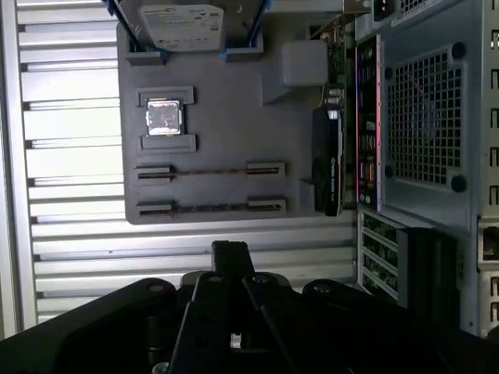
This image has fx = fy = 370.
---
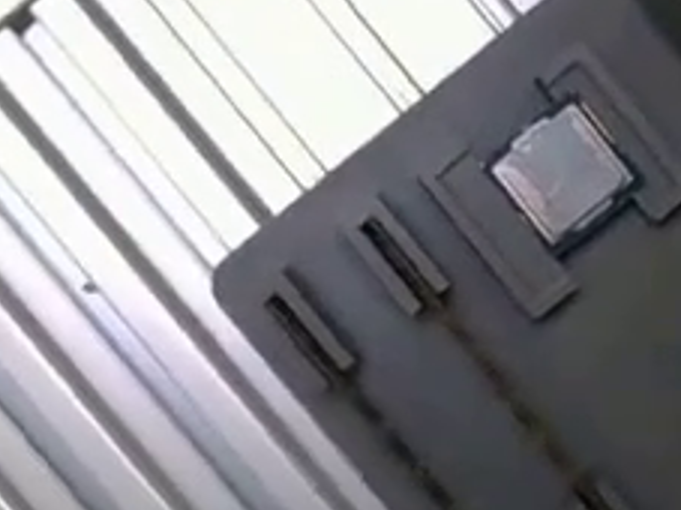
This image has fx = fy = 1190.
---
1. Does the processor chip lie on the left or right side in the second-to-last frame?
left
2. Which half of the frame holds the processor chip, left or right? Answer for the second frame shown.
right
